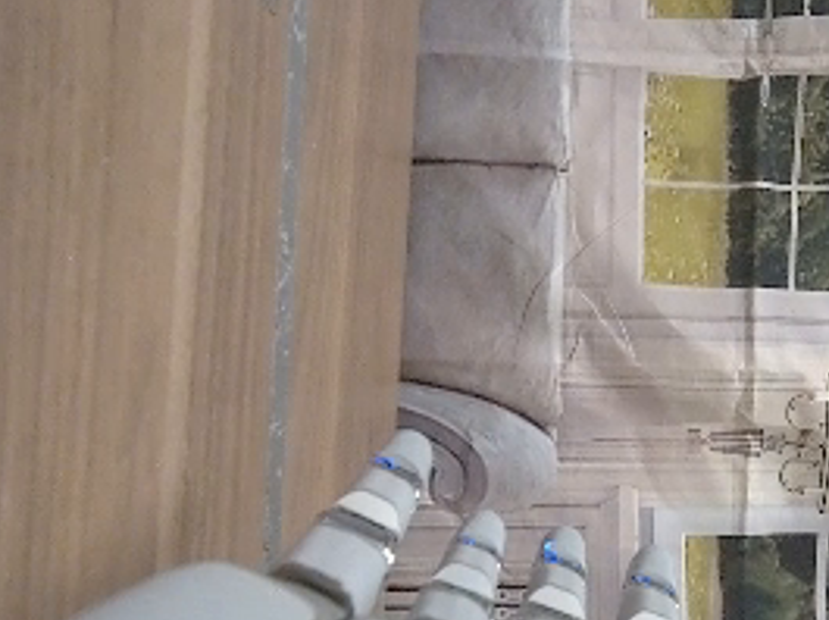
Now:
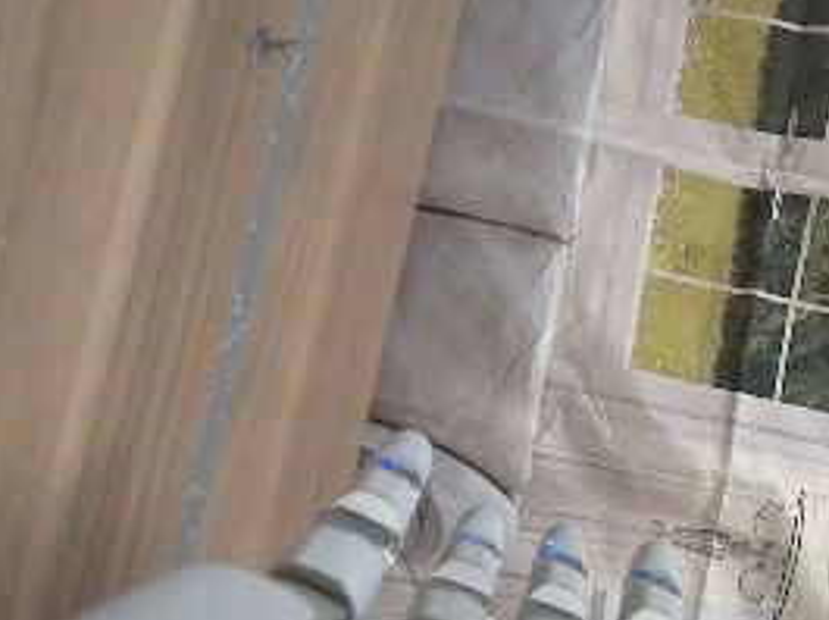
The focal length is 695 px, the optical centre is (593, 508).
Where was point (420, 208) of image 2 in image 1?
[415, 162]
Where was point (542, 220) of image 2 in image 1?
[535, 151]
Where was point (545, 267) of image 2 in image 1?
[546, 198]
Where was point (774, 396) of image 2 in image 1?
[788, 284]
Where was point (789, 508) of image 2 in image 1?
[820, 393]
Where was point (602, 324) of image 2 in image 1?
[609, 244]
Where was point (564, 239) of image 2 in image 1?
[560, 166]
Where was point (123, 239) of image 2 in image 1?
[191, 168]
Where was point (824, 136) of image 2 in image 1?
[802, 11]
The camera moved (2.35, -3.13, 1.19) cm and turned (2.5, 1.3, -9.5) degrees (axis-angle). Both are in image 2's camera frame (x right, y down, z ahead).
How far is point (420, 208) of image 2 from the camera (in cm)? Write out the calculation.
Same point in image 1: (415, 162)
Lens distortion: small, but non-square pixels can throw off triangulation
Estimated depth ≈ 54.5 cm
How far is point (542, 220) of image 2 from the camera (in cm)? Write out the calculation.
Same point in image 1: (535, 151)
Lens distortion: small, but non-square pixels can throw off triangulation
Estimated depth ≈ 54.8 cm
